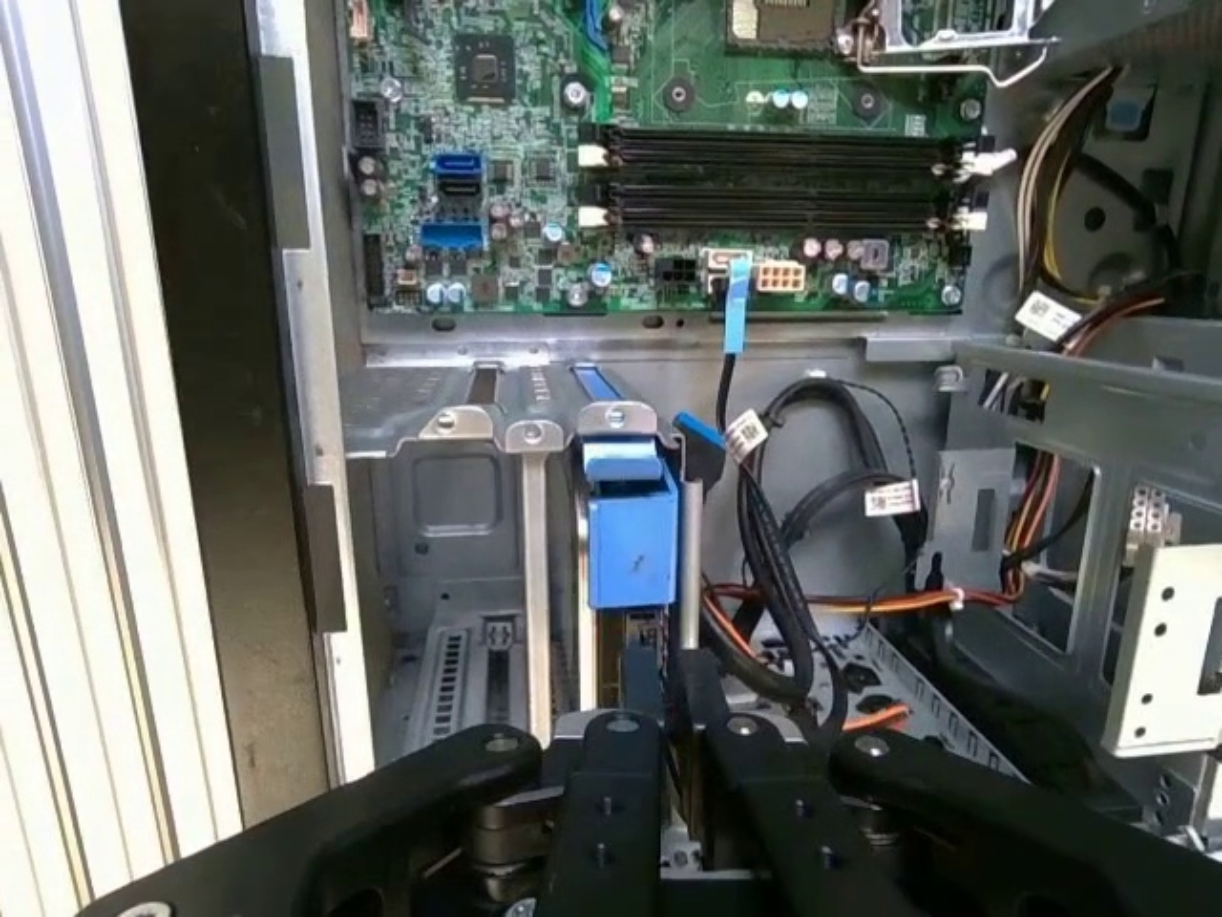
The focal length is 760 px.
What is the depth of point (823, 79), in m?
0.288
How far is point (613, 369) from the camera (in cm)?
31.4
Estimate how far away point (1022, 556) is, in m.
0.298
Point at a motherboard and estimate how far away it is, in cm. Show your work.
Position in the image: (566, 157)
Edges: (350, 158), (961, 158)
Span in the image = 961 - 350 = 611 px
True span ≈ 23.2 cm
Depth = focal length · true span / span in the image = 760 · 23.2 / 611 = 28.9 cm
